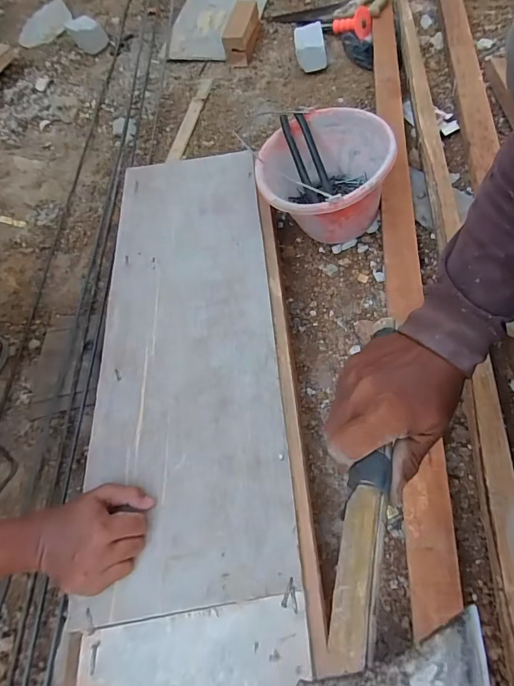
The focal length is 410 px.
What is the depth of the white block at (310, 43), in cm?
107.0
